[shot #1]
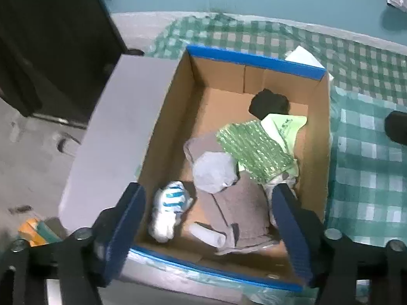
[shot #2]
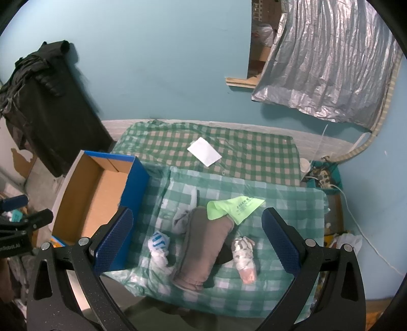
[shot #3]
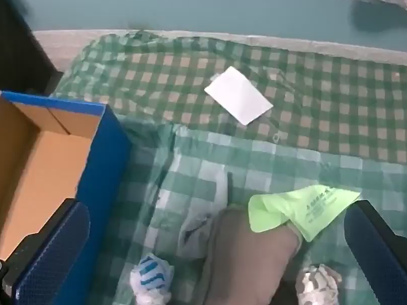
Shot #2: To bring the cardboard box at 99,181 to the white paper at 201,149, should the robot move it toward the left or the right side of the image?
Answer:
Right.
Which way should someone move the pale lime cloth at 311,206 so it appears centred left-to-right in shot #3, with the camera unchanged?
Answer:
Left.
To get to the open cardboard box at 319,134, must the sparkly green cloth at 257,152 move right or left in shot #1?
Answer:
Right.
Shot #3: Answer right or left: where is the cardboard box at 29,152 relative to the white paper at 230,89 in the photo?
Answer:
Left.
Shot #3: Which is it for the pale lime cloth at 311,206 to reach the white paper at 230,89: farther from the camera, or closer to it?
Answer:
Farther.
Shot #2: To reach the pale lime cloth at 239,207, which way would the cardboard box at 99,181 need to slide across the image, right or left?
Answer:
Right.
